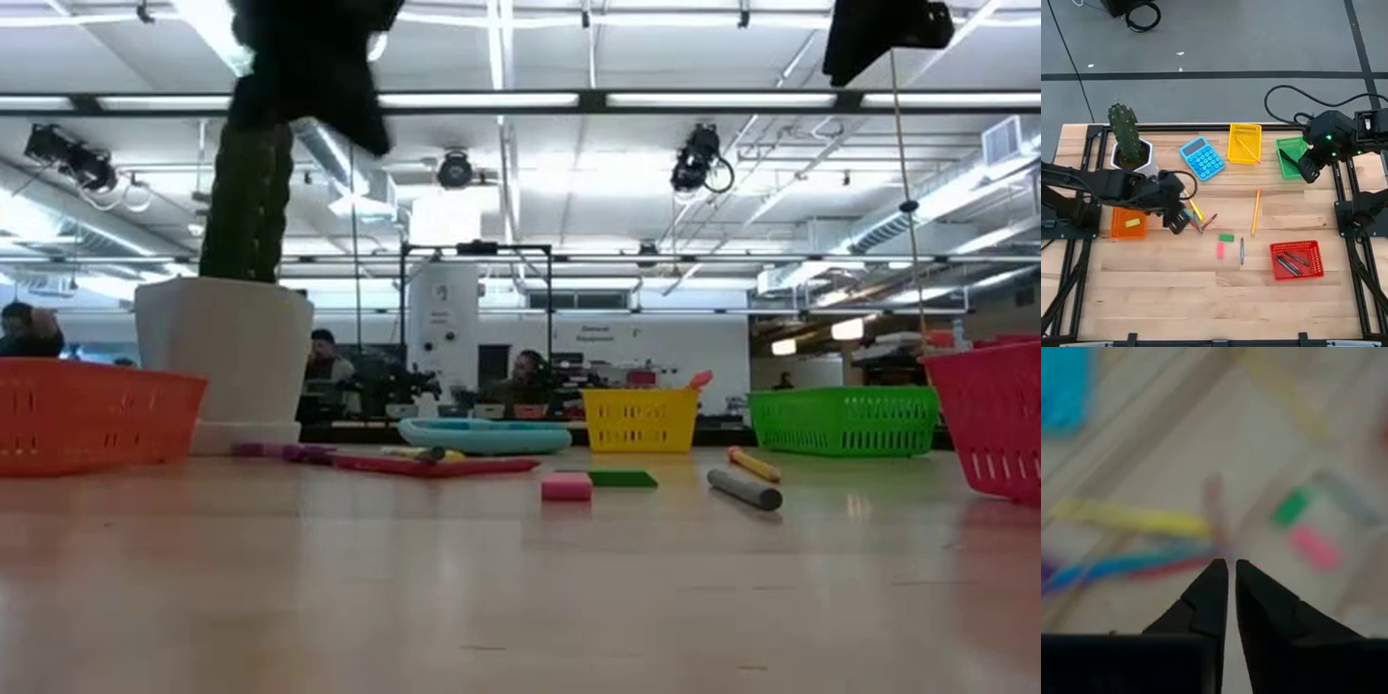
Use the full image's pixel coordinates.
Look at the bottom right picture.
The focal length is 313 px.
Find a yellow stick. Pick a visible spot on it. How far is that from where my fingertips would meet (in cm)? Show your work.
Where the fingertips would meet: pixel (1234, 578), depth: about 11.0 cm
Yellow stick: pixel (1132, 519), depth: about 28.1 cm
Ahead = object depth - fingertip depth = 28.1 - 11.0 = 17.1 cm
Right of the fingertips: about -7.6 cm
Down from the fingertips: about -2.2 cm
Total distance = sqrt(ahead^2 + right^2 + down^2) = sqrt(17.1^2 + (-7.6)^2 + (-2.2)^2) = 18.8 cm
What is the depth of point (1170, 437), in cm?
30.9
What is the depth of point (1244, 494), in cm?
31.3
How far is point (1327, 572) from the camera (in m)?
0.315
